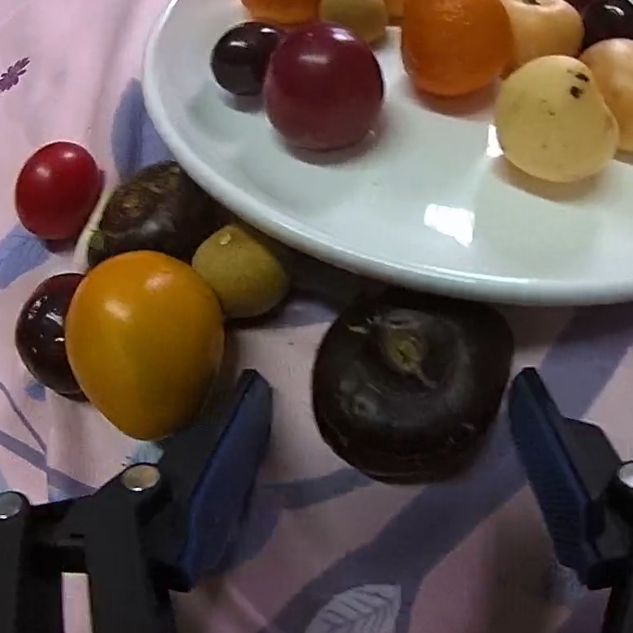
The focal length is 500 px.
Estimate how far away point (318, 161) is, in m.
0.159
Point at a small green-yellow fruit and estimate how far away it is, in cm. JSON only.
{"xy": [242, 271], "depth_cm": 12.0}
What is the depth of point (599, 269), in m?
0.131
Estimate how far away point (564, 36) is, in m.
0.171
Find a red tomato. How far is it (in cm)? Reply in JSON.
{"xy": [58, 202], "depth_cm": 13.2}
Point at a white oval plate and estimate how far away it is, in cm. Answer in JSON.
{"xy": [439, 210], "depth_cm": 15.0}
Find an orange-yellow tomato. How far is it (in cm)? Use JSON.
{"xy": [144, 344], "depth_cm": 9.4}
